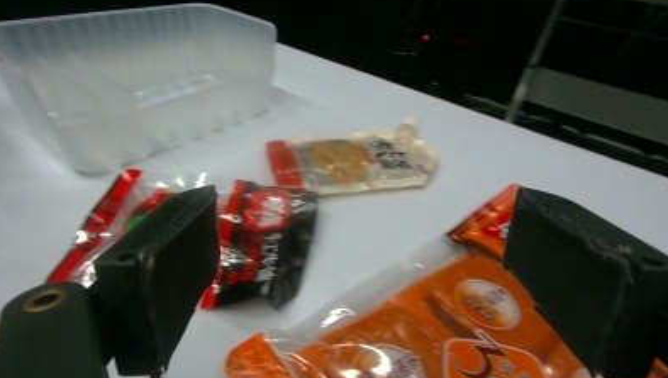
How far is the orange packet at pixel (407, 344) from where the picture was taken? 187 millimetres
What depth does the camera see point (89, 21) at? 363 millimetres
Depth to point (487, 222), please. 287 millimetres
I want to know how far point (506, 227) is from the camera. 285 millimetres
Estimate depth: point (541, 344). 191 millimetres
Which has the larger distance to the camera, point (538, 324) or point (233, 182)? point (233, 182)
